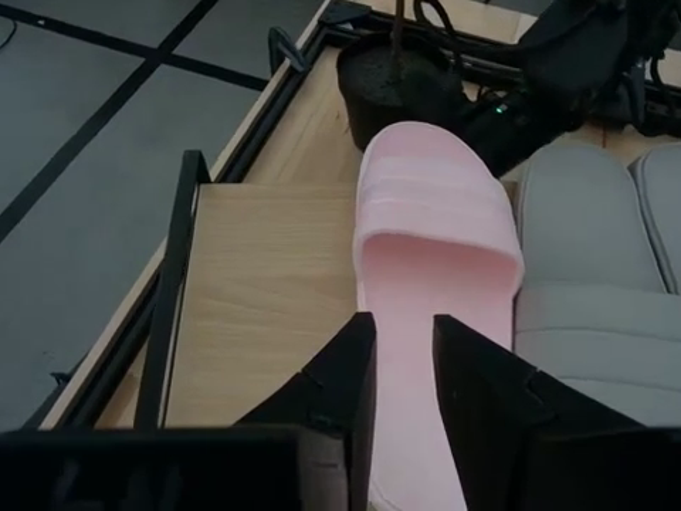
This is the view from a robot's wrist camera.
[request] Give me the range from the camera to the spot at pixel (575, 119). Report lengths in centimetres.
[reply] 35.2
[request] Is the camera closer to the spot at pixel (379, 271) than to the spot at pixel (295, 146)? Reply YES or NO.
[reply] YES
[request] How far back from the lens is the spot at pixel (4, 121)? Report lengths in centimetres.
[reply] 176.0
